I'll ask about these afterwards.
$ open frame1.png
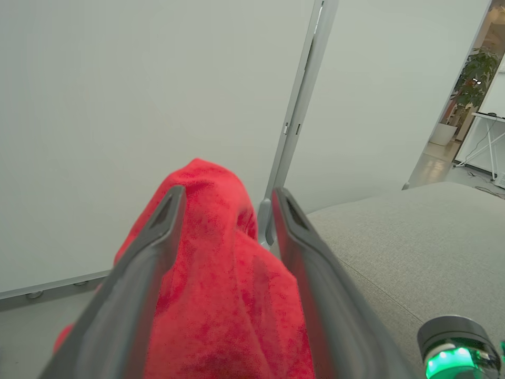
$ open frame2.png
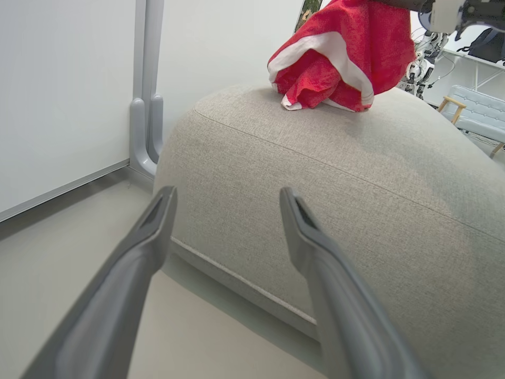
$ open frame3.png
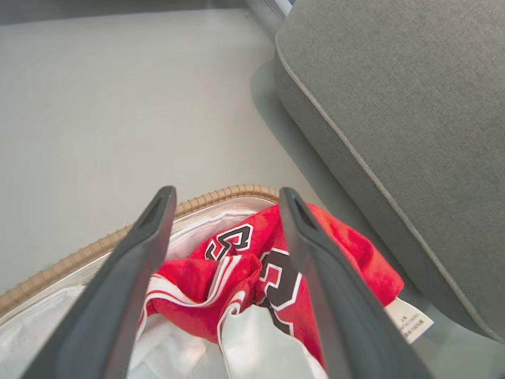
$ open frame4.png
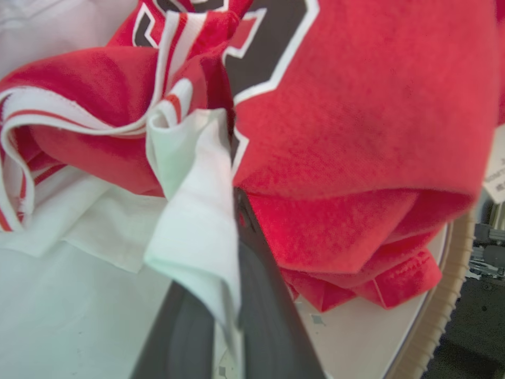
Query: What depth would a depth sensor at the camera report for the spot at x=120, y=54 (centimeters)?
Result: 9.8
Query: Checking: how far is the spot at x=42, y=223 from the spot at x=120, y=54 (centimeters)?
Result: 9.4
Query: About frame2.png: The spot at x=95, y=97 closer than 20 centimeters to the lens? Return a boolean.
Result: false
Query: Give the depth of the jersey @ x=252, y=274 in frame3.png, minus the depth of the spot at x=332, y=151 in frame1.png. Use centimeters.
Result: -72.7
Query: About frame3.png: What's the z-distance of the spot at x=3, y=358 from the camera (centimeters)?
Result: 13.5
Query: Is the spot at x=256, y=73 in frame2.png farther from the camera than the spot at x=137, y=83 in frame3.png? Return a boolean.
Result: true
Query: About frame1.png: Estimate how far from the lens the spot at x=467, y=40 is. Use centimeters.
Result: 113.6
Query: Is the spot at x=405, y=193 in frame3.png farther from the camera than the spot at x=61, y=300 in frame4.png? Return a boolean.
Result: true
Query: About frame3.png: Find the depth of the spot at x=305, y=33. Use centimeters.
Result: 34.5
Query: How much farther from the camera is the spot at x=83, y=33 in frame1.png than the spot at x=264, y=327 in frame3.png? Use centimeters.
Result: 18.4
